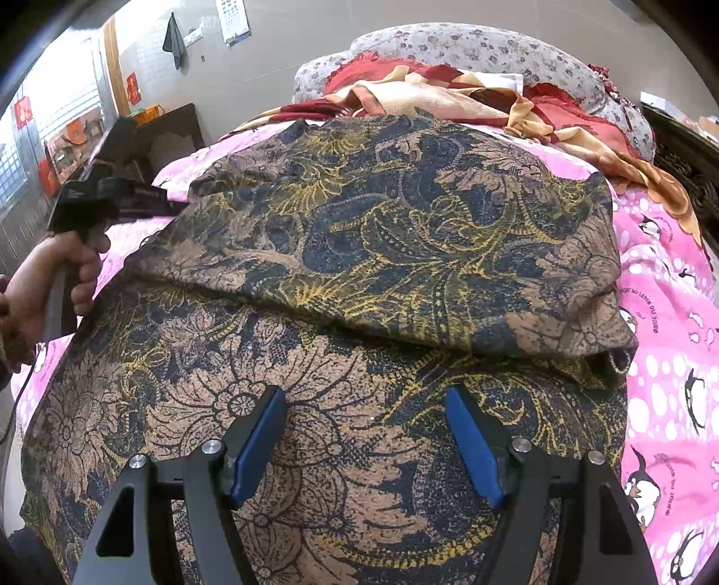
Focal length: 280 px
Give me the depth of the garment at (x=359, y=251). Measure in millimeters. The camera is 168 millimeters from the garment at (x=359, y=251).
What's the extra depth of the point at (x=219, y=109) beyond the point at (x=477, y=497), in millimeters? It's 1038 millimeters deeper.
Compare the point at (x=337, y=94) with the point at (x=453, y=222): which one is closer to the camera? The point at (x=453, y=222) is in front.
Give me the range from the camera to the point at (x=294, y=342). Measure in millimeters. The camera is 141 millimeters from the point at (x=294, y=342).
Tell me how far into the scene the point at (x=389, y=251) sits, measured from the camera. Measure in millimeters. It's roughly 165 millimeters from the lens.
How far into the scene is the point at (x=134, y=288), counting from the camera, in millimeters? About 205 millimeters.
